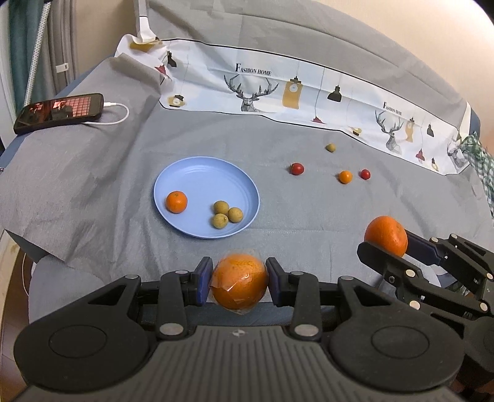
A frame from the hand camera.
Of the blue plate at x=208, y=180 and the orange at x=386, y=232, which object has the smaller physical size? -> the orange
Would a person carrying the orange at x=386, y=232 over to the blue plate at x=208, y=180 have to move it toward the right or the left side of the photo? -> left
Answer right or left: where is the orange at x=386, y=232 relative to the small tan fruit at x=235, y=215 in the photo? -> right
